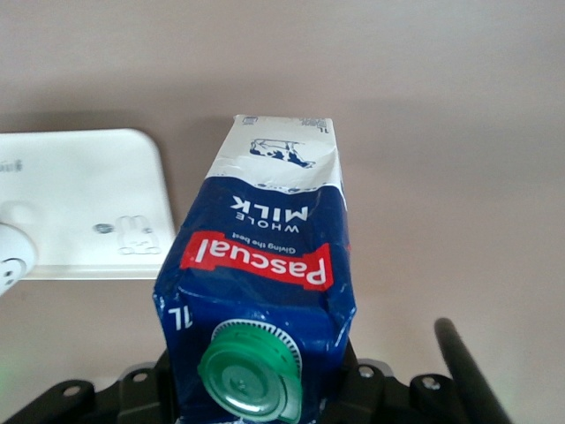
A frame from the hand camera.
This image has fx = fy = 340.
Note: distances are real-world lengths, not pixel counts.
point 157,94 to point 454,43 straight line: 33.5 cm
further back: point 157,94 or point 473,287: point 473,287
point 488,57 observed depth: 36.5 cm
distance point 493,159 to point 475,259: 14.5 cm
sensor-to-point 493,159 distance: 41.2 cm
